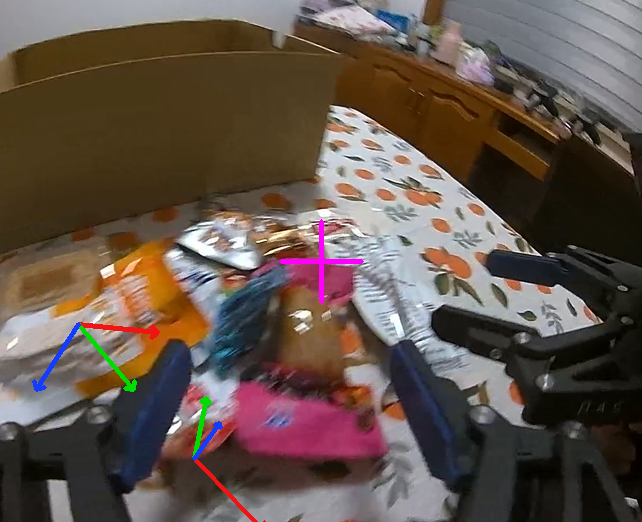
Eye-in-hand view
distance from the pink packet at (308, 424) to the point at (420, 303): 11.7cm
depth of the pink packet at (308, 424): 13.4cm
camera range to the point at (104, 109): 17.0cm
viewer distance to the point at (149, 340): 15.0cm
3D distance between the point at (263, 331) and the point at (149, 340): 5.8cm
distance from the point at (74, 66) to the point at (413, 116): 147.0cm
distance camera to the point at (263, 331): 17.2cm
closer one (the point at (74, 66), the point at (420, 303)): the point at (420, 303)
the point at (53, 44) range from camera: 24.9cm
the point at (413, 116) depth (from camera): 148.1cm
